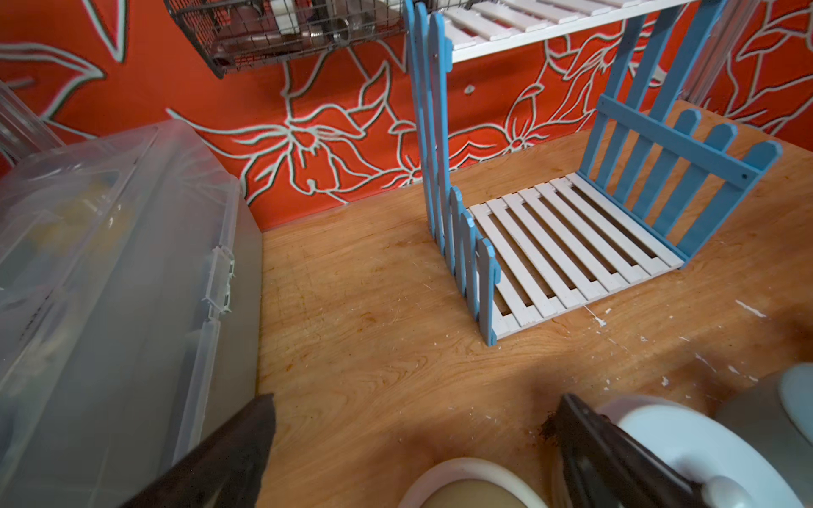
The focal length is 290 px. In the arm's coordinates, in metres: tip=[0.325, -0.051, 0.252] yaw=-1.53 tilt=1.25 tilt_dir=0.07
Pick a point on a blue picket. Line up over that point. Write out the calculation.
Blue picket: pixel (724, 133)
Going straight down, the gripper lands at: (442, 494)
Offset right in the picture ≈ 0.326 m
Offset up in the picture ≈ 0.257 m
Picture right, in the arm's axes = (cos(yaw), sin(yaw)) = (cos(-1.53), sin(-1.53)) = (0.041, -0.999)
Picture up, in the arm's axes = (-sin(yaw), cos(yaw)) = (0.999, 0.041)
Move = offset right · picture right + offset up · picture up = 0.326 · (0.041, -0.999) + 0.257 · (0.999, 0.041) = (0.270, -0.315) m
New position = tip + move = (0.325, -0.051) + (0.270, -0.315) = (0.595, -0.366) m
Distance to move = √(0.270² + (-0.315)²) = 0.415 m
Lined up to begin with (within 0.02 m)? 0.415 ≥ 0.02, so no
